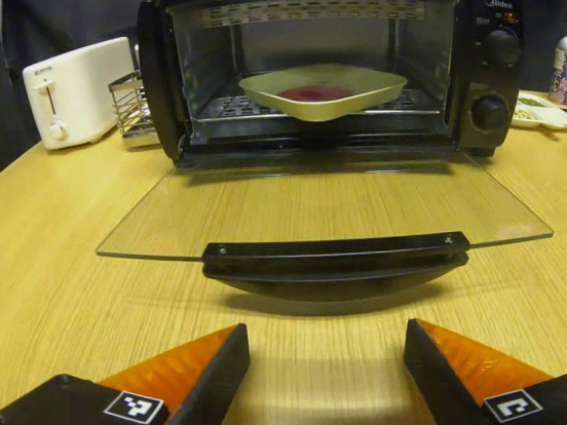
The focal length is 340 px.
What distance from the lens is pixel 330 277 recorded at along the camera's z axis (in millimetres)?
151

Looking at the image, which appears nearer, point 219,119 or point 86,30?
point 219,119

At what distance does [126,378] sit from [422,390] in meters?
0.113

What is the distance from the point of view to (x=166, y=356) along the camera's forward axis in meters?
0.113

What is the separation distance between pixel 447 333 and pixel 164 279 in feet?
0.546

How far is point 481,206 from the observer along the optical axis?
0.220 meters

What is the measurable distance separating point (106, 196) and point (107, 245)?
0.084 meters

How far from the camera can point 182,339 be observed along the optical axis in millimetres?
160

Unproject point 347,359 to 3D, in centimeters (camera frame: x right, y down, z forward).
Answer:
(2.9, 8.2, 14.4)

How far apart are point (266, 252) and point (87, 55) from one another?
0.417m

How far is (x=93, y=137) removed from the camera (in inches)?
15.74

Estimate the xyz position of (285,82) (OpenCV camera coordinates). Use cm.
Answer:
(-0.2, -14.3, 29.8)

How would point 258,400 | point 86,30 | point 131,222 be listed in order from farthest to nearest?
point 86,30, point 131,222, point 258,400

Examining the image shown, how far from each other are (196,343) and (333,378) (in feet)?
0.214

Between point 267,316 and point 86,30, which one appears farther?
point 86,30

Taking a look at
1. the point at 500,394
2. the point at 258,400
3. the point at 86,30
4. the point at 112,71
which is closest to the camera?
the point at 500,394

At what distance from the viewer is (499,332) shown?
0.448 ft

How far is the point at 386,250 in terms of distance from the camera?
0.144 m

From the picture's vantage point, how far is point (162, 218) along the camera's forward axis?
25.4 cm

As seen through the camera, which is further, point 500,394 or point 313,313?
point 313,313

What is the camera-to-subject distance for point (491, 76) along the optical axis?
0.207 m

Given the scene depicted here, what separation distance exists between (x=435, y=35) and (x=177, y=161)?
0.269m

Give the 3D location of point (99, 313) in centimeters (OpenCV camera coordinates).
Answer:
(-12.0, 7.4, 17.7)
